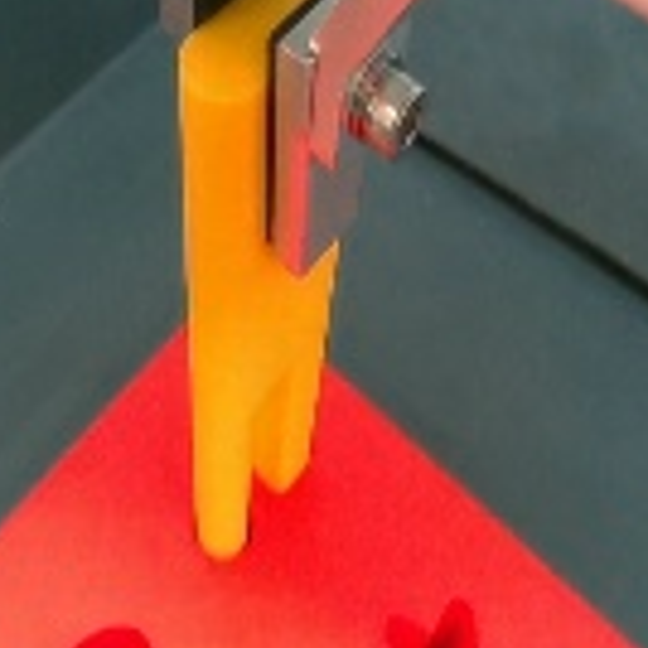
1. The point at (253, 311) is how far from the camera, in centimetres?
15.8 centimetres
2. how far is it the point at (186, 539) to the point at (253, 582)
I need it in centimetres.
2.2 centimetres
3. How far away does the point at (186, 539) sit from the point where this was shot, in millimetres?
213 millimetres
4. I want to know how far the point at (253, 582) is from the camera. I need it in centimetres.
21.0 centimetres
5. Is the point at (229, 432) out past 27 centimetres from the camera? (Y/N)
N
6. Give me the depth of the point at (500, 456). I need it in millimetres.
304 millimetres
